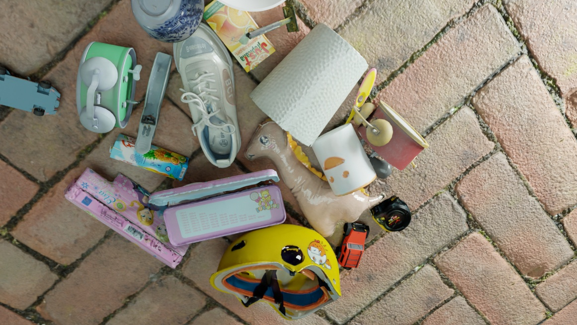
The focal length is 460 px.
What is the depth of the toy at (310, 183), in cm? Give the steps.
Opposite edges: (248, 144), (359, 217)
Actual size ≈ 24.8 cm
Size in the image = √((359 - 248)² + (217 - 144)²) = 133 px
Distance from the camera = focal length · actual size / size in the image = 460 · 24.8 / 133 = 85.8 cm
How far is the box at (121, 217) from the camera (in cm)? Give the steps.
Opposite edges: (78, 177), (187, 248)
Actual size ≈ 23.4 cm
Size in the image = √((187 - 78)² + (248 - 177)²) = 130 px
Distance from the camera = focal length · actual size / size in the image = 460 · 23.4 / 130 = 82.8 cm
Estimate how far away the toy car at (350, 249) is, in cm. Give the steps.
Opposite edges: (359, 223), (344, 268)
Actual size ≈ 9.8 cm
Size in the image = √((359 - 344)² + (268 - 223)²) = 47 px
Distance from the camera = focal length · actual size / size in the image = 460 · 9.8 / 47 = 95.9 cm
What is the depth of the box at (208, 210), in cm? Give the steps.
Opposite edges: (148, 203), (277, 174)
Actual size ≈ 22.9 cm
Size in the image = √((277 - 148)² + (203 - 174)²) = 132 px
Distance from the camera = focal length · actual size / size in the image = 460 · 22.9 / 132 = 79.8 cm
